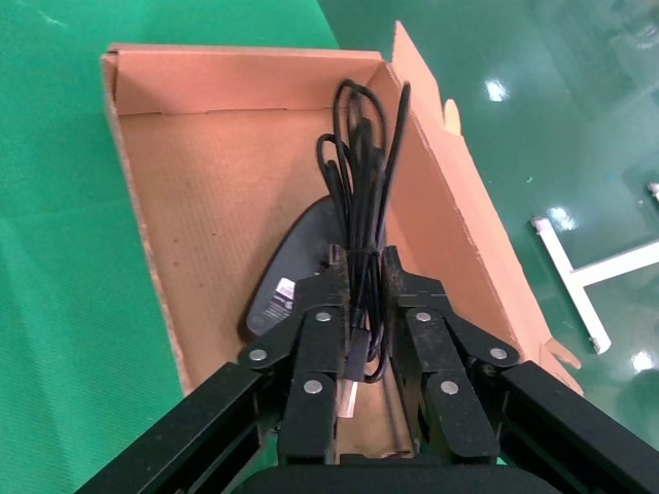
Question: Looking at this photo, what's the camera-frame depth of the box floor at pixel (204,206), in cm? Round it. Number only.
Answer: 27

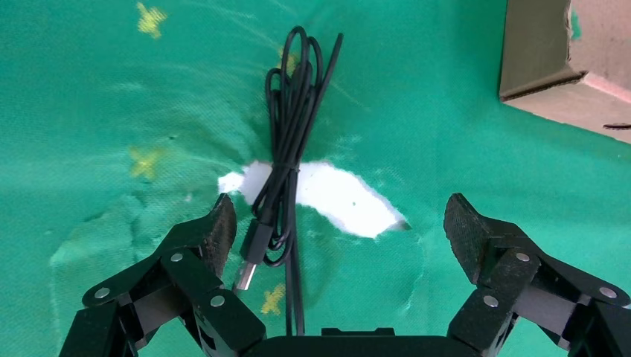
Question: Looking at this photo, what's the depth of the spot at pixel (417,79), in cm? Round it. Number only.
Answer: 21

